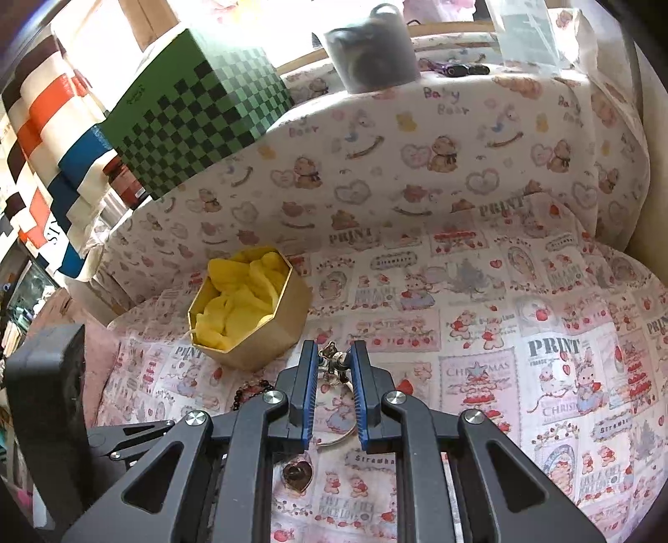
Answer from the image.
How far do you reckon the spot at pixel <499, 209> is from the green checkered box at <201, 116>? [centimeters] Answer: Roughly 30.6 centimeters.
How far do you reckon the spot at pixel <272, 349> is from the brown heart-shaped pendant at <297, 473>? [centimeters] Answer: Roughly 10.4 centimeters.
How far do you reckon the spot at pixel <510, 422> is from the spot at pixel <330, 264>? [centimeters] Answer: Roughly 21.5 centimeters.
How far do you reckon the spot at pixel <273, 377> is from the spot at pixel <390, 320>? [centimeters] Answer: Roughly 10.7 centimeters.
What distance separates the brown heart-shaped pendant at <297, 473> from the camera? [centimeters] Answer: The camera is 13.9 centimeters from the brown heart-shaped pendant at <297, 473>.
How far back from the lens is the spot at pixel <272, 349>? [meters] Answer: Roughly 0.206 meters.
